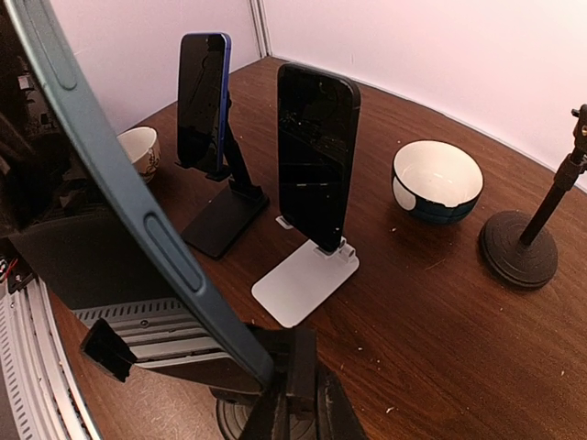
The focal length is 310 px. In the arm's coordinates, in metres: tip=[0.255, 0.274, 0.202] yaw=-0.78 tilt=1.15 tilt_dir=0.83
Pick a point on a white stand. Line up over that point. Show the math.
White stand: at (290, 292)
Going straight down, the gripper lands at: (303, 384)
Error right in the image ≈ -0.030 m
Error up in the image ≈ 0.135 m
Image right, in the arm's axes = (cos(yaw), sin(yaw)) = (cos(-0.78), sin(-0.78)) = (0.711, -0.703)
Image up, in the arm's axes = (-sin(yaw), cos(yaw)) = (0.703, 0.711)
Move = error right · image right + error up · image up = -0.030 · (0.711, -0.703) + 0.135 · (0.703, 0.711) = (0.074, 0.117) m
New position = tip + move = (0.255, 0.274) + (0.074, 0.117) = (0.329, 0.391) m
Length of the move = √(0.074² + 0.117²) = 0.138 m
Lined up to begin with (within 0.02 m)? 0.138 ≥ 0.02, so no
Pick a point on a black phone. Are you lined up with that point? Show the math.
Black phone: at (318, 105)
Going straight down, the gripper lands at: (303, 384)
Error right in the image ≈ 0.015 m
Error up in the image ≈ 0.164 m
Image right, in the arm's axes = (cos(yaw), sin(yaw)) = (cos(-0.78), sin(-0.78)) = (0.711, -0.703)
Image up, in the arm's axes = (-sin(yaw), cos(yaw)) = (0.703, 0.711)
Move = error right · image right + error up · image up = 0.015 · (0.711, -0.703) + 0.164 · (0.703, 0.711) = (0.126, 0.106) m
New position = tip + move = (0.255, 0.274) + (0.126, 0.106) = (0.381, 0.380) m
Length of the move = √(0.126² + 0.106²) = 0.165 m
Lined up (within 0.02 m)? 0.165 ≥ 0.02, so no
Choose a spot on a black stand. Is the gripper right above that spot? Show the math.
Black stand: at (518, 251)
Going straight down, the gripper lands at: (303, 384)
Error right in the image ≈ 0.238 m
Error up in the image ≈ 0.147 m
Image right, in the arm's axes = (cos(yaw), sin(yaw)) = (cos(-0.78), sin(-0.78)) = (0.711, -0.703)
Image up, in the arm's axes = (-sin(yaw), cos(yaw)) = (0.703, 0.711)
Move = error right · image right + error up · image up = 0.238 · (0.711, -0.703) + 0.147 · (0.703, 0.711) = (0.273, -0.063) m
New position = tip + move = (0.255, 0.274) + (0.273, -0.063) = (0.528, 0.211) m
Length of the move = √(0.273² + (-0.063)²) = 0.280 m
Lined up (within 0.02 m)? 0.280 ≥ 0.02, so no
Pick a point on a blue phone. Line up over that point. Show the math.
Blue phone: at (204, 54)
Going straight down, the gripper lands at: (303, 384)
Error right in the image ≈ -0.087 m
Error up in the image ≈ 0.276 m
Image right, in the arm's axes = (cos(yaw), sin(yaw)) = (cos(-0.78), sin(-0.78)) = (0.711, -0.703)
Image up, in the arm's axes = (-sin(yaw), cos(yaw)) = (0.703, 0.711)
Move = error right · image right + error up · image up = -0.087 · (0.711, -0.703) + 0.276 · (0.703, 0.711) = (0.132, 0.257) m
New position = tip + move = (0.255, 0.274) + (0.132, 0.257) = (0.387, 0.531) m
Length of the move = √(0.132² + 0.257²) = 0.289 m
Lined up to begin with (within 0.02 m)? 0.289 ≥ 0.02, so no
